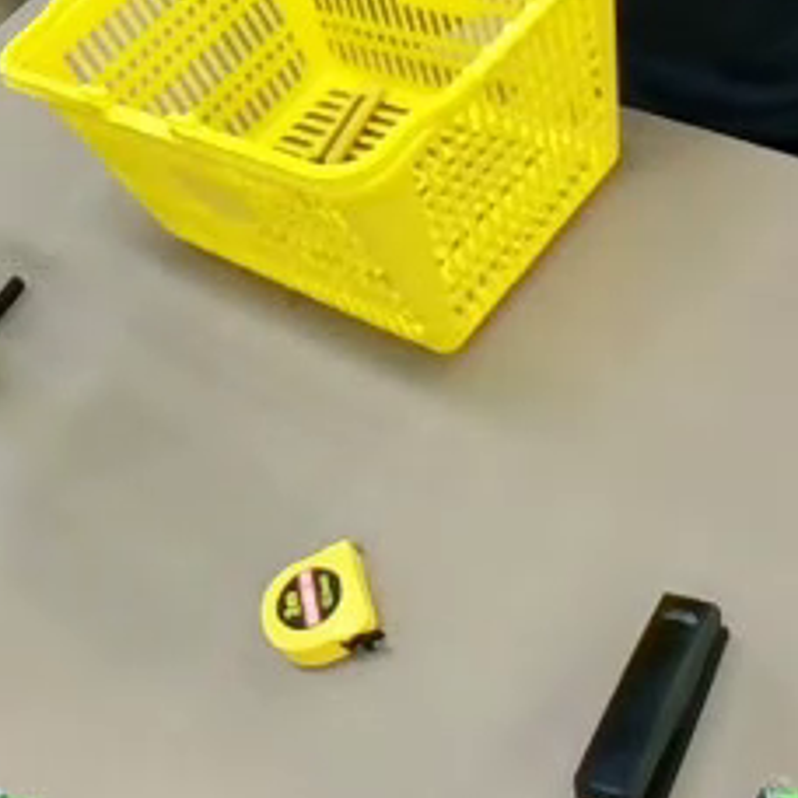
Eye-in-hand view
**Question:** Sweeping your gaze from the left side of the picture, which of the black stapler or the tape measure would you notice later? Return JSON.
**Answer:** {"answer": "the black stapler"}

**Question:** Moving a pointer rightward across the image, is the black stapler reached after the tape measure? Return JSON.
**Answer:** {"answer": "yes"}

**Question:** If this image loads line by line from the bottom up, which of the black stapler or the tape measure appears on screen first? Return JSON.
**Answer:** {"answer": "the black stapler"}

